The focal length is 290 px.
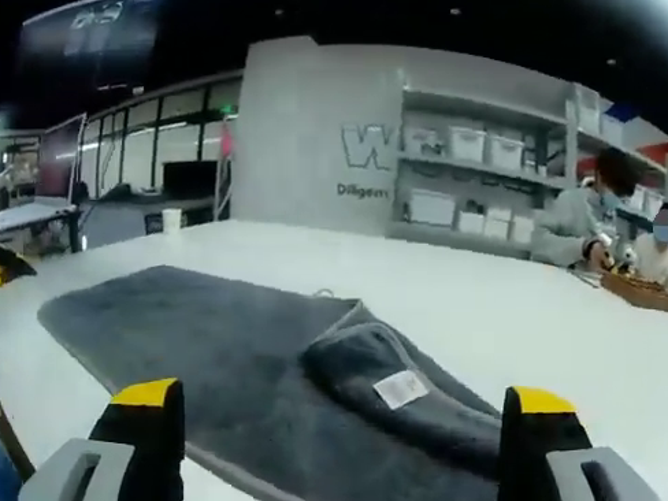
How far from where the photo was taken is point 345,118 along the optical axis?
2.664 meters

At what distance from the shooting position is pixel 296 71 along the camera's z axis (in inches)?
100.53

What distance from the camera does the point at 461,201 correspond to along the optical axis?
2.542m

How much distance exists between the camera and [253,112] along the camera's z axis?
2711 mm

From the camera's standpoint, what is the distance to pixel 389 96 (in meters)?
2.522

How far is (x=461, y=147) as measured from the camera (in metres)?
1.905

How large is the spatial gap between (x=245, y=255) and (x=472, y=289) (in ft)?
1.840

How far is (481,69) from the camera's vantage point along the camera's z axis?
7.218 ft

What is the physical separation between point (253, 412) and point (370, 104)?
287.7 centimetres

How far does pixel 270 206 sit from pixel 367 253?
2211 millimetres

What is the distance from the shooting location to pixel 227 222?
4.093 feet

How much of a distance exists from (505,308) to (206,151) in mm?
3933

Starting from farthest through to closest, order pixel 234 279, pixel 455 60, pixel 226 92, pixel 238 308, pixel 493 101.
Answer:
1. pixel 226 92
2. pixel 455 60
3. pixel 493 101
4. pixel 234 279
5. pixel 238 308

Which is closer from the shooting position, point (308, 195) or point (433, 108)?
point (433, 108)

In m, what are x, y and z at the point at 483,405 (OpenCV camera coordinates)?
(0.147, 0.152, 0.226)

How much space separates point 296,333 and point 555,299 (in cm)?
63.9

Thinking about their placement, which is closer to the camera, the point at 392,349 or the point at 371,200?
the point at 392,349

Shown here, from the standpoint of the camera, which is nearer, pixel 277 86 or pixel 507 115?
pixel 507 115

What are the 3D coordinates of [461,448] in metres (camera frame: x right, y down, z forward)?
(0.097, 0.150, 0.166)

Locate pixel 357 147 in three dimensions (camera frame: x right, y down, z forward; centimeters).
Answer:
(23.3, -100.9, 269.7)

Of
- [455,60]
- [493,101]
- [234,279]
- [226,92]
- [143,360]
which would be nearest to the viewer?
[143,360]

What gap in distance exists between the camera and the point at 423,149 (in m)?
2.078

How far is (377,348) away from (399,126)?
209.5 centimetres
